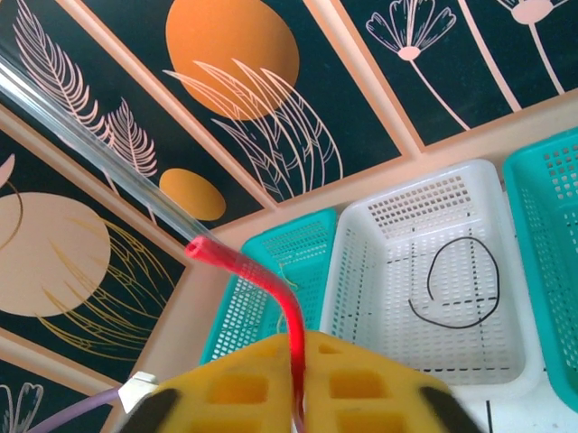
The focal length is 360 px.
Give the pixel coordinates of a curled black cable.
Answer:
(461, 280)

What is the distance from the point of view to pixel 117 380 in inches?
29.38

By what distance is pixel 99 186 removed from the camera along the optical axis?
2.702ft

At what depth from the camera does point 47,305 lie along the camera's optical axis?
27.12 inches

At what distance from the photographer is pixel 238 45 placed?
569 millimetres

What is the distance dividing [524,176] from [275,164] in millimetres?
438

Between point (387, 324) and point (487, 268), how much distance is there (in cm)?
17.2

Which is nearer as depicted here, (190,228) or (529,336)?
(529,336)

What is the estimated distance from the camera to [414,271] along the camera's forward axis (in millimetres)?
604

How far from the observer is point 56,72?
2.299ft

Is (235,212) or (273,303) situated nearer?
(273,303)

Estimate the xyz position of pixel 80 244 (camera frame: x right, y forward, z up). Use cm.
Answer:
(-44.9, 76.4, -5.3)

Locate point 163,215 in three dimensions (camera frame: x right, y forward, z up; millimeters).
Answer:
(-323, 923, 13)

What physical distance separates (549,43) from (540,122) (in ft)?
0.39

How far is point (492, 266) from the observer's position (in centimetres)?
52.1

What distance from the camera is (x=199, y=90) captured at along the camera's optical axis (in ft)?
2.14

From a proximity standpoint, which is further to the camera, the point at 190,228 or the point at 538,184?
the point at 190,228

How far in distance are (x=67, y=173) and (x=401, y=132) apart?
2.299 ft
